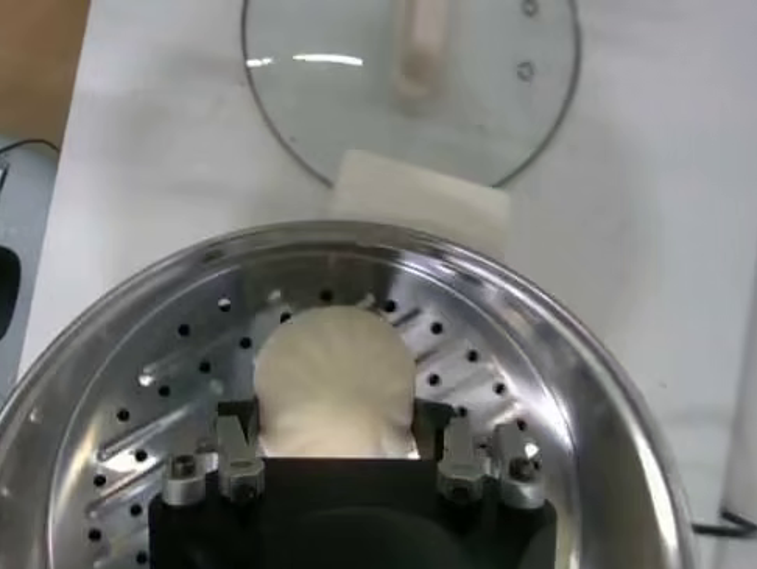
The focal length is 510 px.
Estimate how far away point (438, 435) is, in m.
0.20
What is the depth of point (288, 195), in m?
0.42
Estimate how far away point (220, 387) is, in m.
0.27
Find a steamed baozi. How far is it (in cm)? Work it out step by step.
Pixel: (330, 385)
Edge pixels: (254, 381), (415, 381)
Apparent span = 415 - 254 = 161 px
Physical span ≈ 7.2 cm
Distance = focal length · physical span / apparent span = 510 · 7.2 / 161 = 22.8 cm
